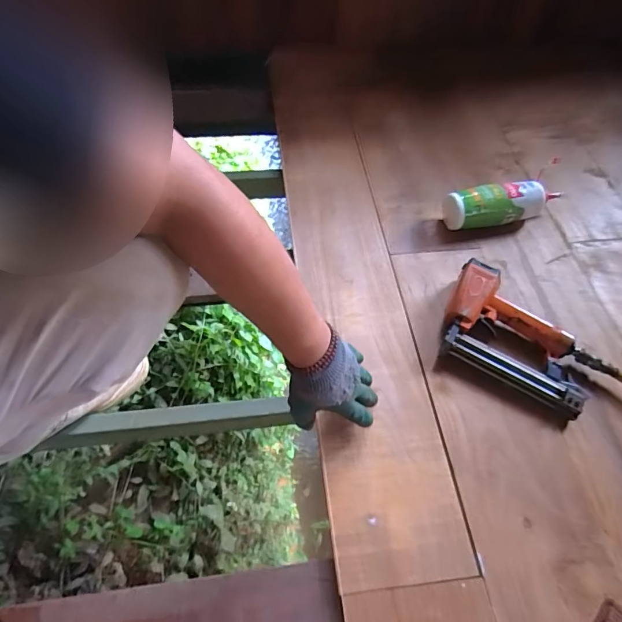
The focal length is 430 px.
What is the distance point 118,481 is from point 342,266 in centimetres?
119.0

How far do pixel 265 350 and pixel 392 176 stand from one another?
1.116 m

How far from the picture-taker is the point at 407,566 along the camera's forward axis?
0.512 m

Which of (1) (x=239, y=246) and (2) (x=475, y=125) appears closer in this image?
(1) (x=239, y=246)

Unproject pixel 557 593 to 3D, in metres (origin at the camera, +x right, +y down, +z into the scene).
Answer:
(0.291, 0.334, 0.505)

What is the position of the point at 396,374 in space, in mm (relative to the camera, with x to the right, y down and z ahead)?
(129, 96, 643)

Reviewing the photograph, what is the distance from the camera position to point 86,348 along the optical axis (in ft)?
1.053

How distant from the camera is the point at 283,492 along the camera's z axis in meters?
2.127

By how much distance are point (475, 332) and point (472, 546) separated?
292 millimetres

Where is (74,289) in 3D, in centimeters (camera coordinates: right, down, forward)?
(-16.5, -1.5, 29.9)

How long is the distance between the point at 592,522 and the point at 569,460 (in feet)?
0.249

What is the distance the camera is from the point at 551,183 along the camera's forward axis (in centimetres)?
87.0

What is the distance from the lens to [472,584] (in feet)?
1.659

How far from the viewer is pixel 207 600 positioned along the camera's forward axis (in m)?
0.492

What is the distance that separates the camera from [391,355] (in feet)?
2.175

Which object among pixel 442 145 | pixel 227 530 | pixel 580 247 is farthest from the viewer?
pixel 227 530

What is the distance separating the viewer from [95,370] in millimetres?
332

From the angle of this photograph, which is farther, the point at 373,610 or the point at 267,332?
the point at 373,610

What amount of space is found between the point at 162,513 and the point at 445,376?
4.083 ft

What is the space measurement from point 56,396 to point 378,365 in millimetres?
439

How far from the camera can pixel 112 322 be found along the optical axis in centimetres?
32.0

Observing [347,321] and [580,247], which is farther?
[580,247]

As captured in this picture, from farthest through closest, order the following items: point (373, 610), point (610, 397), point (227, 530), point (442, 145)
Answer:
point (227, 530) → point (442, 145) → point (610, 397) → point (373, 610)
